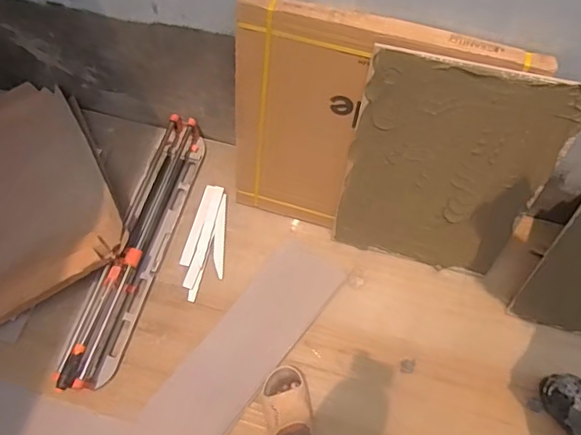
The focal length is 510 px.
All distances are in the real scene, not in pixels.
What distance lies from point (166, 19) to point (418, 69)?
1.836 feet

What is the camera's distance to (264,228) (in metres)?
1.402

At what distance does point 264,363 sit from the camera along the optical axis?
123.7cm

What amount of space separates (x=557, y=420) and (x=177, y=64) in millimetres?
1220

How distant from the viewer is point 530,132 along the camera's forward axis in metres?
0.992

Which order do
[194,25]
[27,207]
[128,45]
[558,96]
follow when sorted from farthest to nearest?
[27,207]
[128,45]
[194,25]
[558,96]

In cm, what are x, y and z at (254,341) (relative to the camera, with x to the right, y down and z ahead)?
(-8.9, 30.8, 126.0)

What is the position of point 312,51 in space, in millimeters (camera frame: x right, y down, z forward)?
(44, -329, 1007)

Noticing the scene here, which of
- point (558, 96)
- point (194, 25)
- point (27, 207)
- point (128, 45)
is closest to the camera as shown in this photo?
point (558, 96)

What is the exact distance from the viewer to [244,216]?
140.4cm

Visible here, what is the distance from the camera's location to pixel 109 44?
1256 millimetres

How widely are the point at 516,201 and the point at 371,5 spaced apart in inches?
20.64

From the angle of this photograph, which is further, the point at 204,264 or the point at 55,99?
the point at 55,99

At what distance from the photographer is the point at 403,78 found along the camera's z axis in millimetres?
963

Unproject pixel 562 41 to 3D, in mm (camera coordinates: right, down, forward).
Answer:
(472, -305, 895)

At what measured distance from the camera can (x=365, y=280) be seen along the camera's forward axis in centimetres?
132.8

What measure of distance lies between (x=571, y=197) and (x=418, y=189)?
39.5cm

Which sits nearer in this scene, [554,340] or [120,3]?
[120,3]

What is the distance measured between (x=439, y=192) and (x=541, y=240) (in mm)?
405

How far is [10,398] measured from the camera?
1.179 m

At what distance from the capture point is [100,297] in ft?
3.985

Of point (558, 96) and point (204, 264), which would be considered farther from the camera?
point (204, 264)

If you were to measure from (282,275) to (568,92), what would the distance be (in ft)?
2.505
